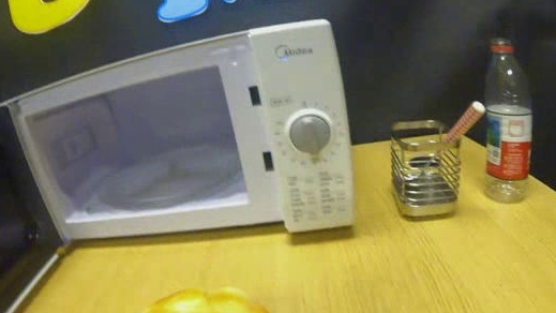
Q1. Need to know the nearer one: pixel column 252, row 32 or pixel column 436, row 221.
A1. pixel column 252, row 32

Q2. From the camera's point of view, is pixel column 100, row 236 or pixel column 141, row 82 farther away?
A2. pixel column 100, row 236

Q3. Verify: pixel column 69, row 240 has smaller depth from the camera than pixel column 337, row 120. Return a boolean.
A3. false

